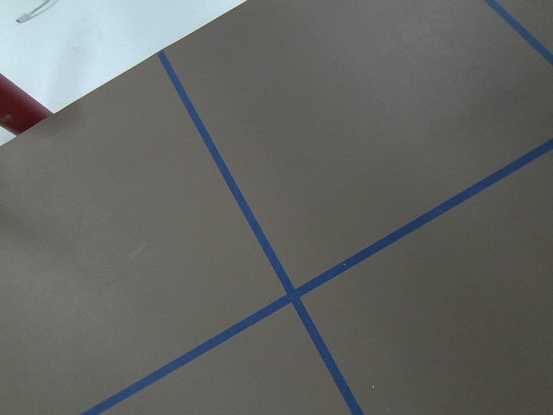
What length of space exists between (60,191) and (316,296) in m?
0.371

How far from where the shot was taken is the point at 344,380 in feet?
1.350

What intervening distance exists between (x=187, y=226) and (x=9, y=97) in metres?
0.353

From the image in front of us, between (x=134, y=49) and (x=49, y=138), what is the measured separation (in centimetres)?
27.2

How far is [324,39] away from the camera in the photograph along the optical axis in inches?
21.10

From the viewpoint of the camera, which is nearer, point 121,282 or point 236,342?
point 236,342

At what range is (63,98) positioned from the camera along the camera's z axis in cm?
74.2

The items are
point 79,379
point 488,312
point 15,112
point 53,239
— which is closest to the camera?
point 488,312

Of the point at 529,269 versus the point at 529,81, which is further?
the point at 529,81

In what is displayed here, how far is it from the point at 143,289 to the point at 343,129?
0.309 meters

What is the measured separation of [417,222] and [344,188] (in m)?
0.090

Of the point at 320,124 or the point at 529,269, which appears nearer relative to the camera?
the point at 529,269

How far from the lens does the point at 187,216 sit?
1.629 feet

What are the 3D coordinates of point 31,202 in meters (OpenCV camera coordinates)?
(-0.333, -0.009, 0.544)

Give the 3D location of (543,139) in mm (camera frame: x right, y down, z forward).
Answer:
(298, -78, 446)

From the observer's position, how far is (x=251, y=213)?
48.3 cm

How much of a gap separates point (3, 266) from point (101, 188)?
0.531ft

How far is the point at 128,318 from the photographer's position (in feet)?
1.550

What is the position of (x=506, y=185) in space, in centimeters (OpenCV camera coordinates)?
(25.2, -2.6, 43.9)

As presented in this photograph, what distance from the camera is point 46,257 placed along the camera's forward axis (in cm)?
51.6

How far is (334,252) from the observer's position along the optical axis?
45.1cm

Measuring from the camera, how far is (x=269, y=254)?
465mm

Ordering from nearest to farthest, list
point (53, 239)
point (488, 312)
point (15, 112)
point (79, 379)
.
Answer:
point (488, 312)
point (79, 379)
point (53, 239)
point (15, 112)
